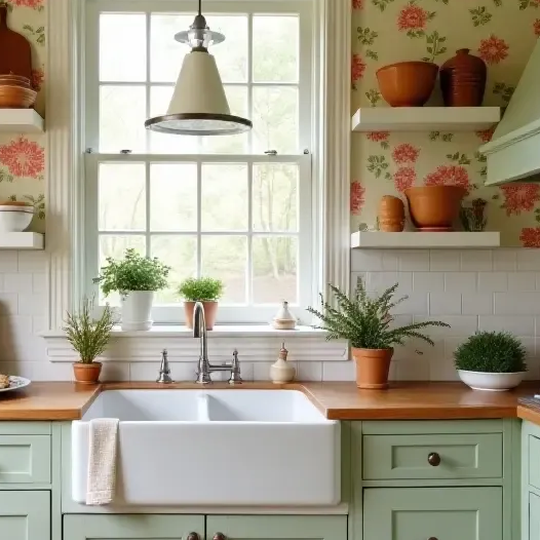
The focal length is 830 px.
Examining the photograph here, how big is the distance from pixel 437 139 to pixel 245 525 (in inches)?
64.1

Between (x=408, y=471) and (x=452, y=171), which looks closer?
(x=408, y=471)

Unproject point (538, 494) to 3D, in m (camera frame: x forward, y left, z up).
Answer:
(2.44, -0.76, -0.64)

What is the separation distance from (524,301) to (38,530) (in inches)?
76.7

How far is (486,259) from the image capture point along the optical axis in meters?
3.23

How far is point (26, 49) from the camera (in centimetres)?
306

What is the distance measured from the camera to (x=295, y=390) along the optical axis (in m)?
2.95

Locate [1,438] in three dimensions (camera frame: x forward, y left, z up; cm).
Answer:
(238, 79, -50)

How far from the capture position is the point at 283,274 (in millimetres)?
3306

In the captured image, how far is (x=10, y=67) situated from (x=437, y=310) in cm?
183

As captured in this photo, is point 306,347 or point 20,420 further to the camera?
point 306,347

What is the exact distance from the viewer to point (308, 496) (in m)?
2.41

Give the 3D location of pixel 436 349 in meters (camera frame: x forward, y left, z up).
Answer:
(3.20, -0.62, -0.30)

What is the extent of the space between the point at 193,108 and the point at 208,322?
89cm

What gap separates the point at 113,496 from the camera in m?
2.34

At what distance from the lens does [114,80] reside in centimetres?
326

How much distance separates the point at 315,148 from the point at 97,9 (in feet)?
3.31

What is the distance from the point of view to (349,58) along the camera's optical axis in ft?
10.5

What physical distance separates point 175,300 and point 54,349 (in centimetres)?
51

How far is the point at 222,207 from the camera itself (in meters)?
3.29
